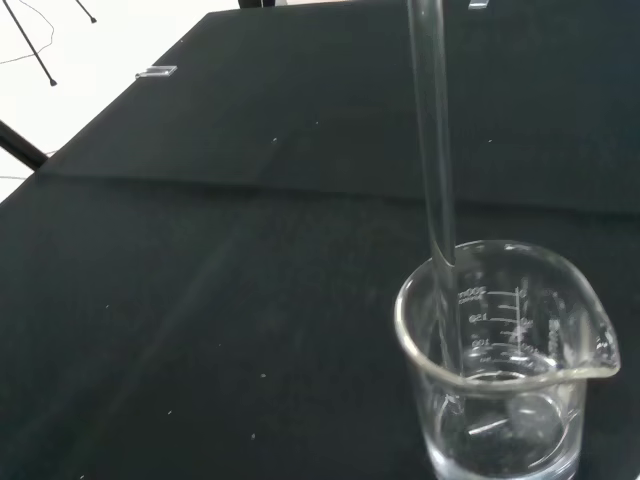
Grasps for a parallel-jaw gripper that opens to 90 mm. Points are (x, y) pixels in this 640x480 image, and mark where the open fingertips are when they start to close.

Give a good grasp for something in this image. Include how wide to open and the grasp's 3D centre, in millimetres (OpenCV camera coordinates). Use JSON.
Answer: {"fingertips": [[410, 104], [475, 108]], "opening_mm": 54, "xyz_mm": [94, -107, 485]}

